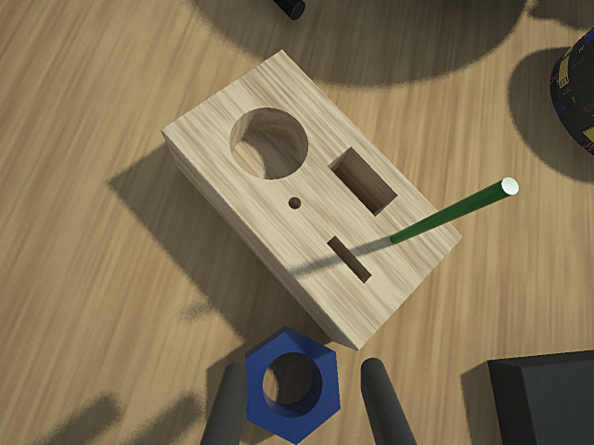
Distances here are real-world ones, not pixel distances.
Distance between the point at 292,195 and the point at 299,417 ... 0.090 m
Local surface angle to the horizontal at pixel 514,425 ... 90°
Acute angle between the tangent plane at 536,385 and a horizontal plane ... 0°
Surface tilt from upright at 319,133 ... 90°
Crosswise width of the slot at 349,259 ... 0.005 m
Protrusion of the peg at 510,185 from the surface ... 0.063 m
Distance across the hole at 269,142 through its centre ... 0.034 m
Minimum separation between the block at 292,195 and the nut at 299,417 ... 0.004 m
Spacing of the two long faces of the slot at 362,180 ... 0.015 m
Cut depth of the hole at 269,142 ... 0.021 m
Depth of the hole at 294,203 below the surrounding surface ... 0.007 m
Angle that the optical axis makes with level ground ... 73°
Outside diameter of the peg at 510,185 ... 0.004 m
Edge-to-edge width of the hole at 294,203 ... 0.005 m
